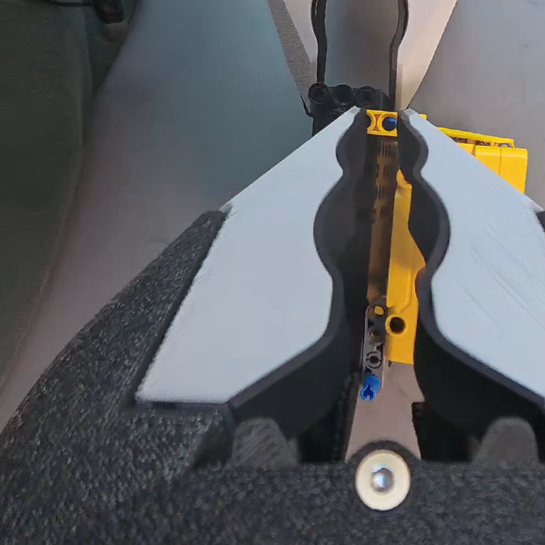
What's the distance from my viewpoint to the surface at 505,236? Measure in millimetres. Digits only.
82
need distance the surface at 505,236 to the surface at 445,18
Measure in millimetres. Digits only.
105
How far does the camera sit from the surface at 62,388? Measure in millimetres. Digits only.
77
